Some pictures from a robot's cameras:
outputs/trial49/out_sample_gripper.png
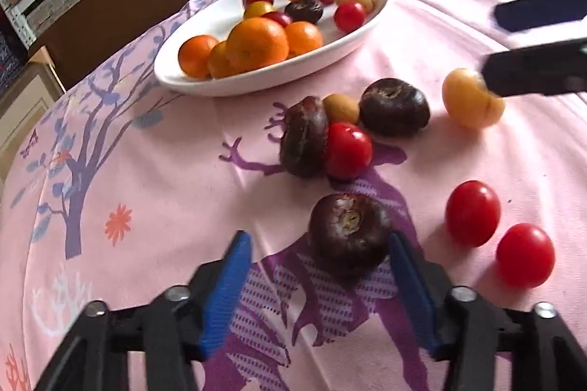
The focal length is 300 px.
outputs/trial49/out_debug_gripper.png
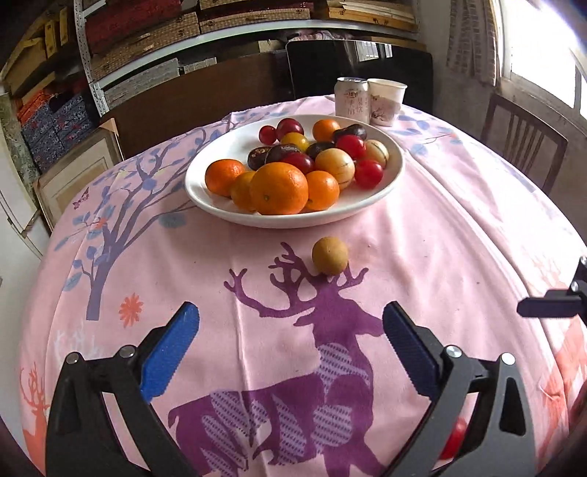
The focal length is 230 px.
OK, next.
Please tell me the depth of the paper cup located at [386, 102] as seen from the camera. 311 mm
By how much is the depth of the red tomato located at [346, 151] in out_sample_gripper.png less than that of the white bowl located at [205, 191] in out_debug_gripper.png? 79 mm
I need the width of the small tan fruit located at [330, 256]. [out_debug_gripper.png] 27 mm
